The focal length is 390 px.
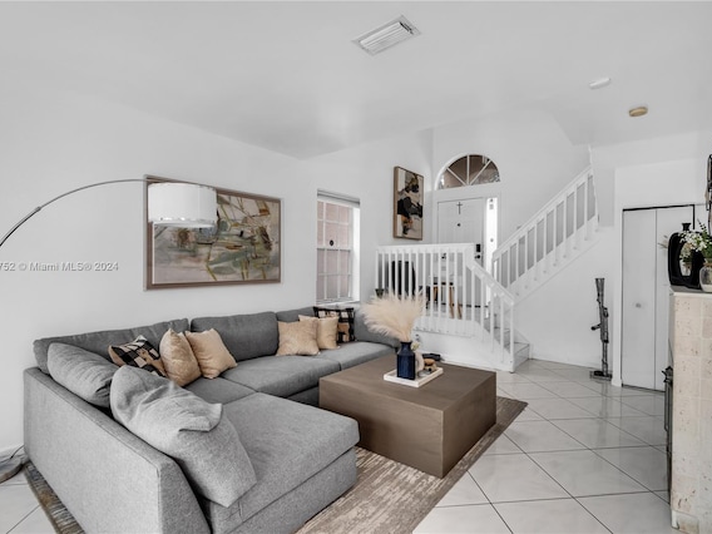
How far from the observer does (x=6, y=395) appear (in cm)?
255

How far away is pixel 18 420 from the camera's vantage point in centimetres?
260

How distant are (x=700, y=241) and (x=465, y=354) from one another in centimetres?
315

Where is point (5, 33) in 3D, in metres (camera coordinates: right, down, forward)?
(-1.85, -1.23, 2.08)

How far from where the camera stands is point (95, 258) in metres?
2.94

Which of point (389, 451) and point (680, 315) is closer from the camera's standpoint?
point (680, 315)

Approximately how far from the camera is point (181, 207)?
2.42m

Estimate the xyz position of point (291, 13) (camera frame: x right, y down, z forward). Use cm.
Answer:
(-30, -120, 185)

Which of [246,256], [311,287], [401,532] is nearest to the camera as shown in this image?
[401,532]

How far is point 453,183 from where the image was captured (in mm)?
6879

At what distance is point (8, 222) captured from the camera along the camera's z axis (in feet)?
8.32

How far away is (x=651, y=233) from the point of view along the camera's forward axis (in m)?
3.92

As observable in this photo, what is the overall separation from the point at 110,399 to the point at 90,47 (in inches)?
74.5

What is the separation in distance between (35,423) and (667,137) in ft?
17.0

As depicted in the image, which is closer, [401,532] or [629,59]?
[401,532]

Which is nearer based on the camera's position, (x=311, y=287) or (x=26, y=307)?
(x=26, y=307)

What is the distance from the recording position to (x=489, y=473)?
237cm

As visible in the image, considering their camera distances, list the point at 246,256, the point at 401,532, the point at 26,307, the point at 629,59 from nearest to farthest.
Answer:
the point at 401,532, the point at 629,59, the point at 26,307, the point at 246,256

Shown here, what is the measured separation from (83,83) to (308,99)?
1.49m

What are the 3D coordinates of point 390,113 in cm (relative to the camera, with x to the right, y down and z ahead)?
(27, -120, 305)

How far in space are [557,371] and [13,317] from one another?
5114 millimetres

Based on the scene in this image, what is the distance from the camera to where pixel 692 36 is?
6.57 ft

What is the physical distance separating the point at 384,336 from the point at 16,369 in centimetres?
301
